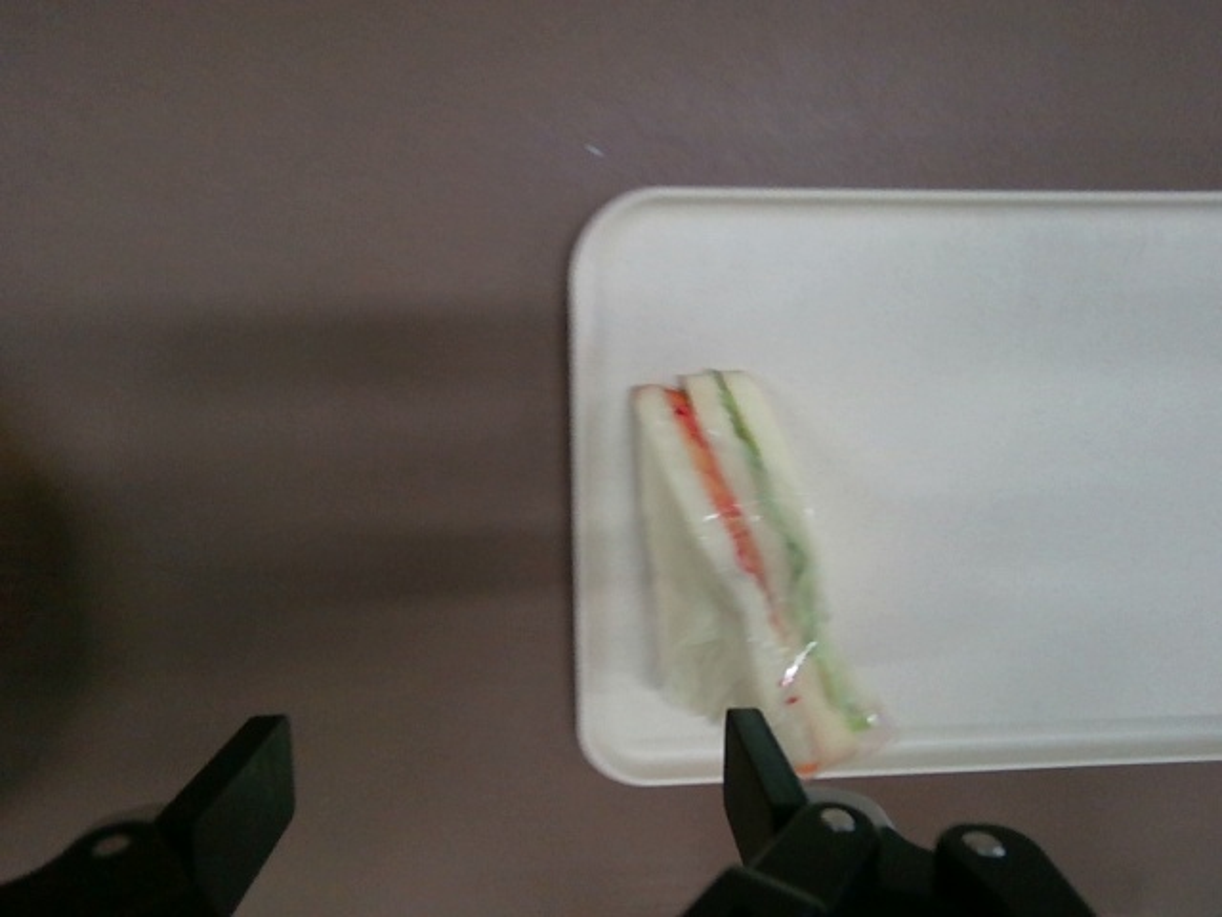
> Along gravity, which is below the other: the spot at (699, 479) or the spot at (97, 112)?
the spot at (97, 112)
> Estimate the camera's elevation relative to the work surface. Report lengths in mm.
303 mm
